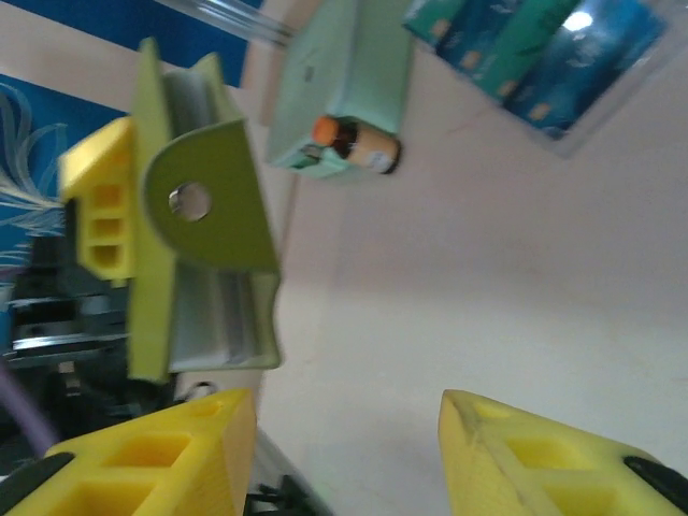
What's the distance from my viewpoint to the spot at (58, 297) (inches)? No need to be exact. 7 in from the camera.
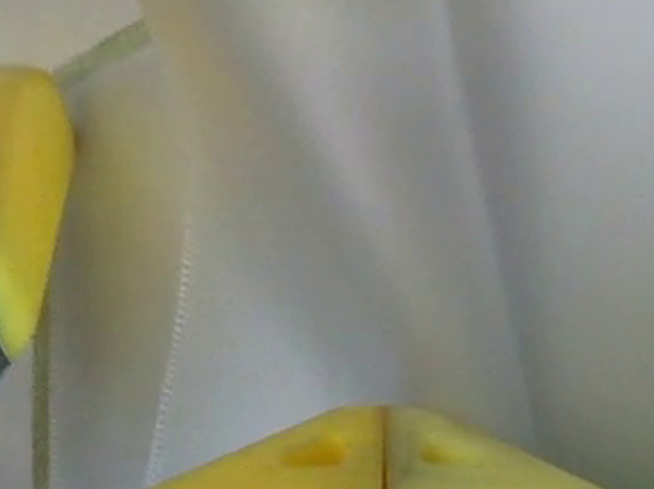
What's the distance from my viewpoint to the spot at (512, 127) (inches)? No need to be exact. 4 in from the camera.
